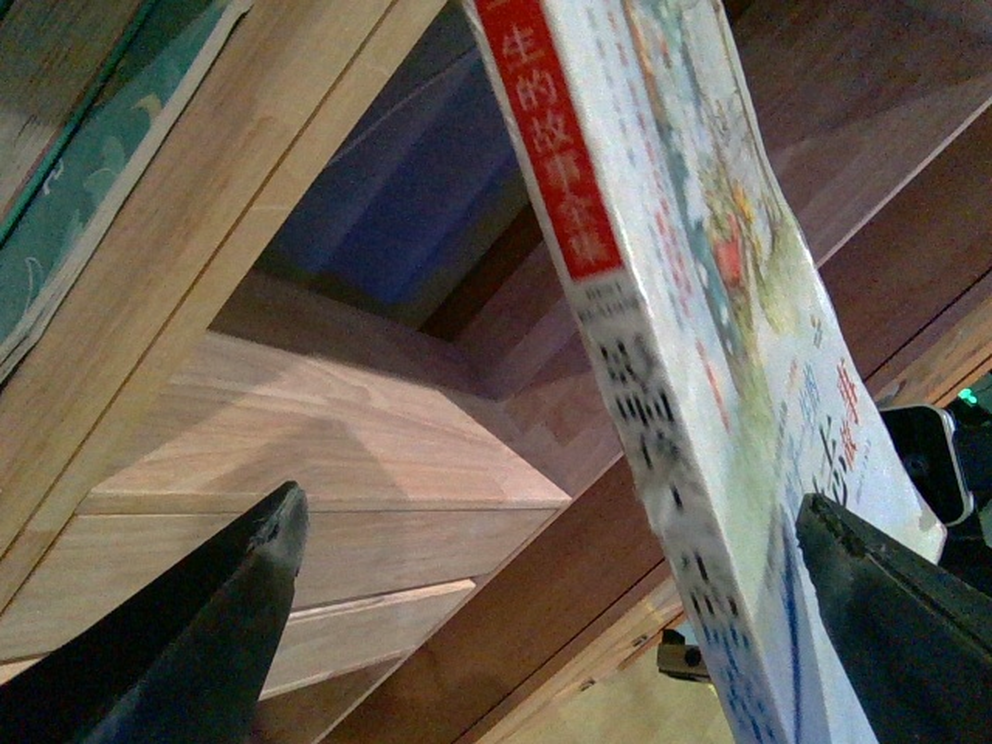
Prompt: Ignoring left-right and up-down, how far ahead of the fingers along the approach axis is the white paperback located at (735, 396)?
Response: 0.4in

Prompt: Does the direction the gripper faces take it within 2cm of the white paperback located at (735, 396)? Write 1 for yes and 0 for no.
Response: 0

